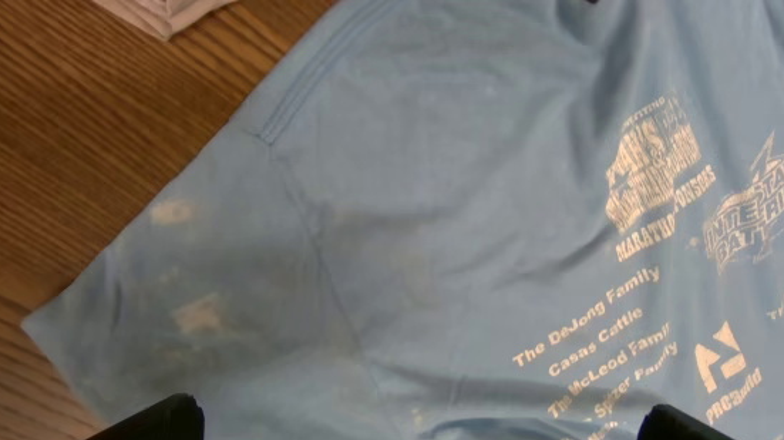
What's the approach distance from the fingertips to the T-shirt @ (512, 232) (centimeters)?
around 18.2cm

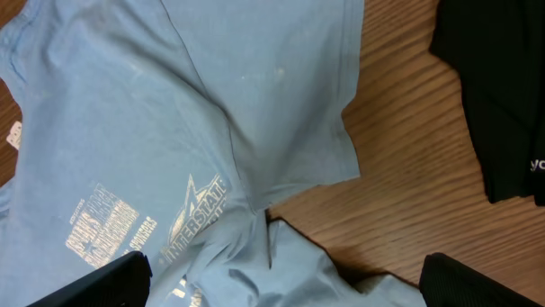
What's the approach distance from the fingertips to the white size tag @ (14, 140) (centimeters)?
around 19.1cm

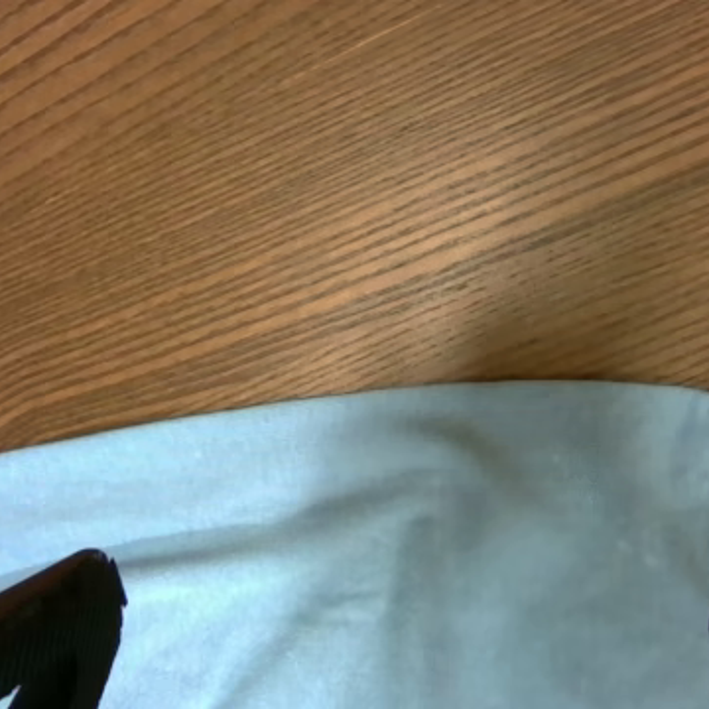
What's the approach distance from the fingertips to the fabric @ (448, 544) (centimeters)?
around 10.5cm

